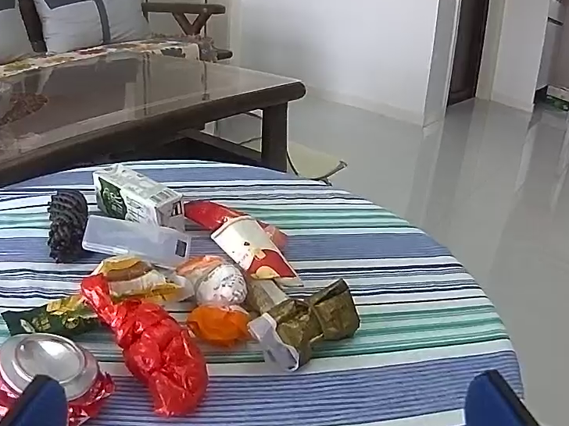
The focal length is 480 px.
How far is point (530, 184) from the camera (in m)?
2.018
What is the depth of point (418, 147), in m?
2.288
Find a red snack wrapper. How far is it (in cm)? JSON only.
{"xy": [161, 354], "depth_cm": 31.2}
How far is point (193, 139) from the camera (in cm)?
127.7
